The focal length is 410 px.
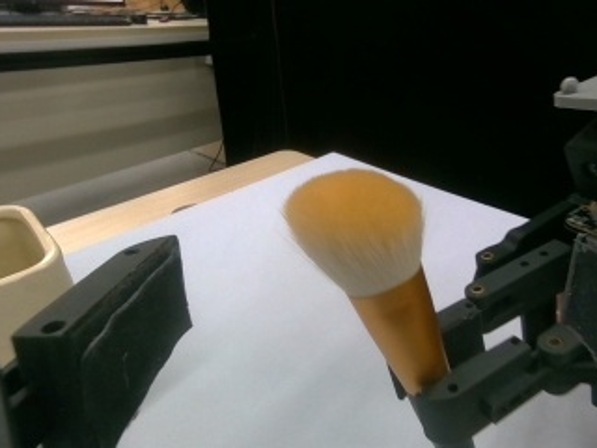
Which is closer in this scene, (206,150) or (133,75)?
(133,75)

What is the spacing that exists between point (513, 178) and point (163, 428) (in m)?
1.001

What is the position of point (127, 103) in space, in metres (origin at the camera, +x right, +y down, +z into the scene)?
(-0.615, -0.438, 1.523)

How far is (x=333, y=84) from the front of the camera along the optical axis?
1.267 meters

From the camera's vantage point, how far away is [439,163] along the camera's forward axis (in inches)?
43.82

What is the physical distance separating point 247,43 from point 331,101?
12.65 inches

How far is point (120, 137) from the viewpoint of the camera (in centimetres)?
155.1

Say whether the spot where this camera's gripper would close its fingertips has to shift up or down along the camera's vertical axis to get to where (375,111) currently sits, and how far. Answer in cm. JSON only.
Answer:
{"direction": "up", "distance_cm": 34.2}

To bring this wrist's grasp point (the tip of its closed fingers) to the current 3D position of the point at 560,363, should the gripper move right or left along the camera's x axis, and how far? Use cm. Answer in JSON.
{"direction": "right", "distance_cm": 6.1}

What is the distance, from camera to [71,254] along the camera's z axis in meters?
0.393

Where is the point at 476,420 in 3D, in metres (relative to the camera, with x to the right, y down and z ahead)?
(0.056, 0.062, 0.123)

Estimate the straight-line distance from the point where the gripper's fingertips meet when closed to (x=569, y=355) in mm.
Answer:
72

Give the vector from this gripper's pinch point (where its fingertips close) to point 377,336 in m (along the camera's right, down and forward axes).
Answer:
(0.005, 0.026, 0.008)

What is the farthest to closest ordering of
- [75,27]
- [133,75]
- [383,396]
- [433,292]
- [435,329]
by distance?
[133,75]
[75,27]
[433,292]
[383,396]
[435,329]

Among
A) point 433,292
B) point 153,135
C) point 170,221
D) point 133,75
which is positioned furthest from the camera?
point 153,135

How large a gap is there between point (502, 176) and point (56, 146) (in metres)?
1.381

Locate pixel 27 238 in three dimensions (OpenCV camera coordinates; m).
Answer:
(-0.157, 0.008, 0.248)

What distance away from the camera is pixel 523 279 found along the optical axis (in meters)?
0.151

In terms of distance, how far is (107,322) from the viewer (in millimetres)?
68

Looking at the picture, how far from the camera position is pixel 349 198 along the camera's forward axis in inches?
4.04

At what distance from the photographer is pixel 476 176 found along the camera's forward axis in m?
1.051

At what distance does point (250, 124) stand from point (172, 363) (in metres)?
1.250

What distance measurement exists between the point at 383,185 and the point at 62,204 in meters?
1.711

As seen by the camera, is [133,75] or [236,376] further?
[133,75]

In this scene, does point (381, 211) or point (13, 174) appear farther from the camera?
point (13, 174)

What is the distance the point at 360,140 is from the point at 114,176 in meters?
1.021

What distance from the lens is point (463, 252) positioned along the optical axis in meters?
0.406
